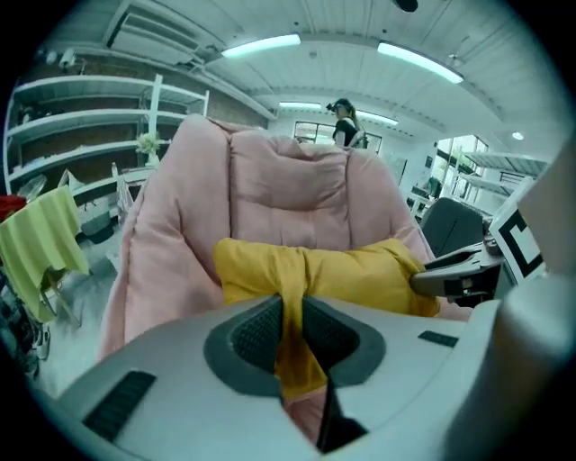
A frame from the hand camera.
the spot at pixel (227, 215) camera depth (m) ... 0.28
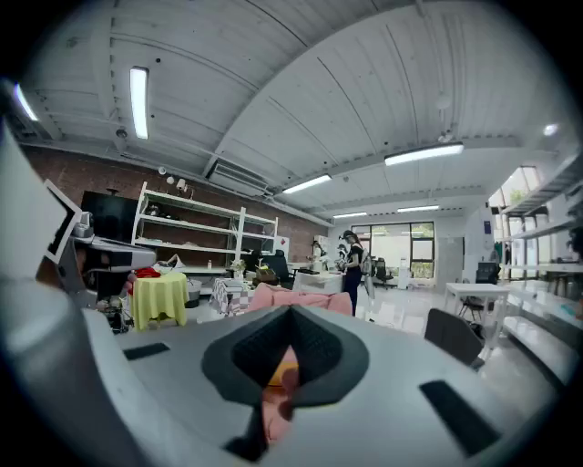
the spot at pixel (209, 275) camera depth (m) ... 2.77
